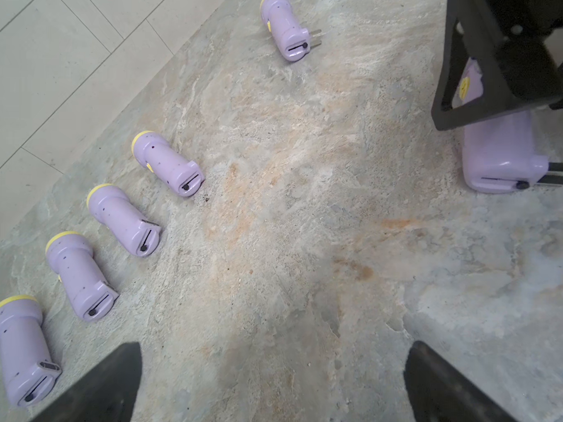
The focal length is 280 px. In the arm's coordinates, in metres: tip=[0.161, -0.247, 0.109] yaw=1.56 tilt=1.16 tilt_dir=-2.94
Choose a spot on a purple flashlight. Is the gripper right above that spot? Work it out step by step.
Purple flashlight: at (172, 168)
Where the gripper would land: (347, 379)
Error right in the picture ~ -0.155 m
Error up in the picture ~ 0.189 m
Picture right, in the arm's axes = (cos(yaw), sin(yaw)) = (cos(1.56), sin(1.56)) = (0.011, 1.000)
Picture up, in the arm's axes = (-sin(yaw), cos(yaw)) = (-1.000, 0.011)
Move = error right * picture right + error up * picture up = -0.155 * (0.011, 1.000) + 0.189 * (-1.000, 0.011) = (-0.191, -0.153) m
New position = tip + move = (0.161, -0.247) + (-0.191, -0.153) = (-0.030, -0.400) m
Distance to move = sqrt((-0.191)**2 + (-0.153)**2) = 0.245 m
Lined up (within 0.02 m)? 0.245 >= 0.02, so no
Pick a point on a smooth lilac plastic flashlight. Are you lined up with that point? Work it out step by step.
Smooth lilac plastic flashlight: at (136, 232)
Where the gripper would land: (347, 379)
Error right in the picture ~ -0.189 m
Error up in the picture ~ 0.125 m
Picture right, in the arm's axes = (cos(yaw), sin(yaw)) = (cos(1.56), sin(1.56)) = (0.011, 1.000)
Picture up, in the arm's axes = (-sin(yaw), cos(yaw)) = (-1.000, 0.011)
Move = error right * picture right + error up * picture up = -0.189 * (0.011, 1.000) + 0.125 * (-1.000, 0.011) = (-0.127, -0.188) m
New position = tip + move = (0.161, -0.247) + (-0.127, -0.188) = (0.034, -0.435) m
Distance to move = sqrt((-0.127)**2 + (-0.188)**2) = 0.227 m
Lined up (within 0.02 m)? 0.227 >= 0.02, so no
